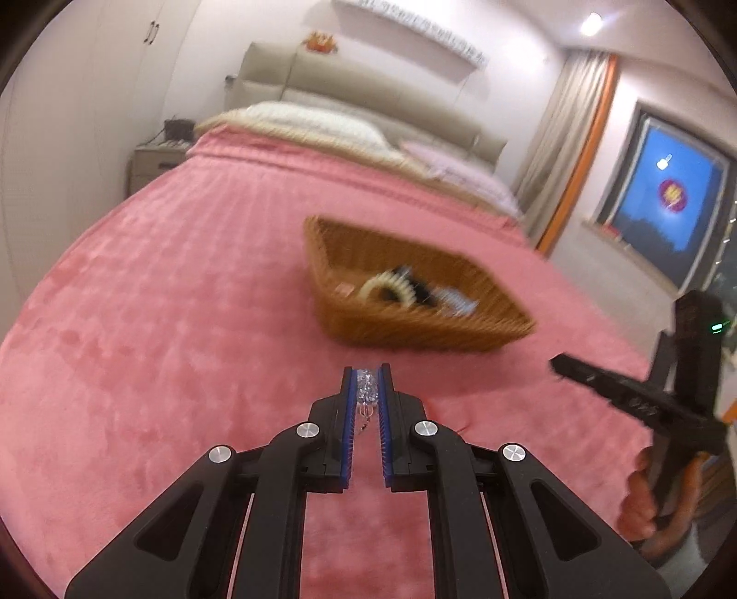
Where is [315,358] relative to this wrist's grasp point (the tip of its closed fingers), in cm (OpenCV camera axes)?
(-4.5, 1.1, 10.7)

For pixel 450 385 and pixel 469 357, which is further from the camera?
pixel 469 357

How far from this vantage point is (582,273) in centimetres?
165.2

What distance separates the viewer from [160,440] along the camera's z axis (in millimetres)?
125

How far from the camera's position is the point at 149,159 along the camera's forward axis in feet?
3.37

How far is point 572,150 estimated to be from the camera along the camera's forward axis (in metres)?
1.56

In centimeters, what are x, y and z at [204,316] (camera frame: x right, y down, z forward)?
(-14.6, 1.0, 22.2)

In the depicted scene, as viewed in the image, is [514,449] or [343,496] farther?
[343,496]

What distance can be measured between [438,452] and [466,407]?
0.21 m

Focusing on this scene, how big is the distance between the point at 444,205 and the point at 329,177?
54.1cm

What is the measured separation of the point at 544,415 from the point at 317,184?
770 millimetres

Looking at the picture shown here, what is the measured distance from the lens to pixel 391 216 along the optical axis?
72.4 centimetres

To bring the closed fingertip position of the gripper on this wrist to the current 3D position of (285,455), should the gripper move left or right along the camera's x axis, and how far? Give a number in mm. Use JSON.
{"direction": "left", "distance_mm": 21}

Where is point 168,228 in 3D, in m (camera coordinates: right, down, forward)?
(-0.274, -0.105, 0.309)

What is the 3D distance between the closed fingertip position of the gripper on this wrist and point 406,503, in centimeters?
10.4

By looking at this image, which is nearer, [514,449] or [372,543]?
[514,449]

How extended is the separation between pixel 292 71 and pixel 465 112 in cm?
129.1

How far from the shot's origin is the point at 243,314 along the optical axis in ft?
0.81

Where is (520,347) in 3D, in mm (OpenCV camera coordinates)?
(234, 65, 387)

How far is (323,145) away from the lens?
987 mm

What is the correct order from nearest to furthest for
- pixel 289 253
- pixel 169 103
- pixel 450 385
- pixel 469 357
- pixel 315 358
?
pixel 315 358 → pixel 450 385 → pixel 469 357 → pixel 289 253 → pixel 169 103

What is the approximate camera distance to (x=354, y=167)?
40.88 inches

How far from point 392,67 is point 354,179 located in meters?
1.26

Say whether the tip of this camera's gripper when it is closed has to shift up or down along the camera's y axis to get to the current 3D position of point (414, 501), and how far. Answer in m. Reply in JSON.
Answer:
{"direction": "down", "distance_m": 0.098}

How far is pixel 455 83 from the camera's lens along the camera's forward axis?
1532 mm

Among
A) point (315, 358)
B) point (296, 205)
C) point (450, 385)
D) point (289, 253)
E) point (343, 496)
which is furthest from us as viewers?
point (296, 205)

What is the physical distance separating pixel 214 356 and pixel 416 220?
27.73 inches
